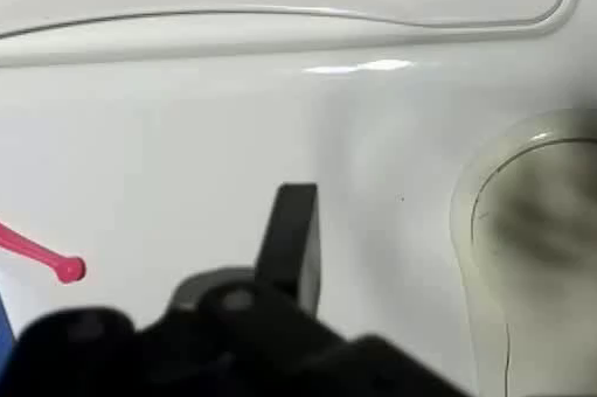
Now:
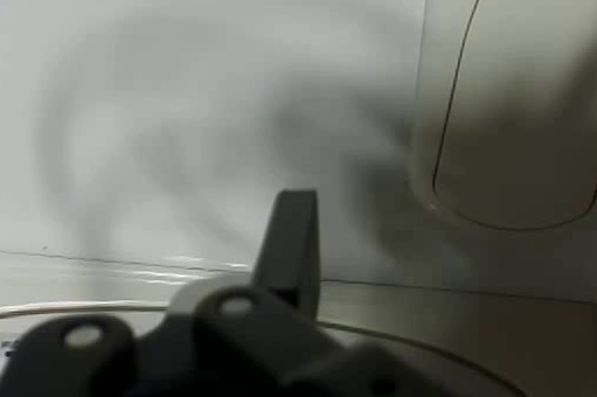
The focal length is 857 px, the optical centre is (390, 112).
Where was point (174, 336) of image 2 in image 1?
on the gripper
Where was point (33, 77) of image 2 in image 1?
out of view
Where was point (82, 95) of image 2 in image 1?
out of view
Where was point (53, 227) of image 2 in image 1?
out of view
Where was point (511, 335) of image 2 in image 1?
out of view
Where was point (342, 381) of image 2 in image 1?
on the gripper
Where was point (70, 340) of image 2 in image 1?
on the gripper
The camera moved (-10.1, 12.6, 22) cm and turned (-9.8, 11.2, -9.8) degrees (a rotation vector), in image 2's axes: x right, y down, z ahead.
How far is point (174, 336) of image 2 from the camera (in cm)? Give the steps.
Same point in image 1: it moves with the camera, so can't triangulate
Depth: about 11.5 cm
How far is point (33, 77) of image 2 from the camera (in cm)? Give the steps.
Same point in image 1: out of view, so can't triangulate
Depth: about 43.7 cm
